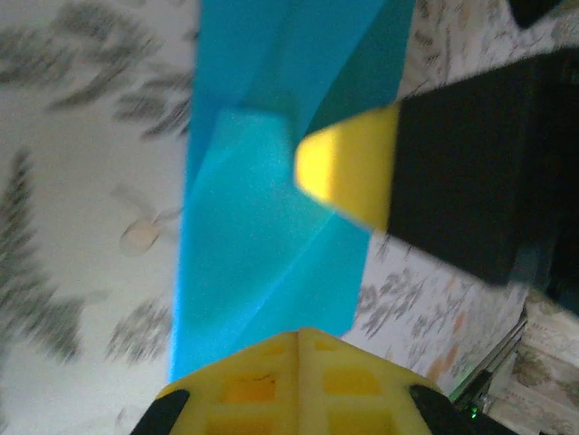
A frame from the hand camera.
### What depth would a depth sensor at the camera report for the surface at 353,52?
about 12.7 cm

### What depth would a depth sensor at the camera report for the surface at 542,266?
about 9.2 cm

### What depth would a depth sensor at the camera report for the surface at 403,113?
about 8.9 cm

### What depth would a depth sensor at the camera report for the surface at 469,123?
about 8.5 cm

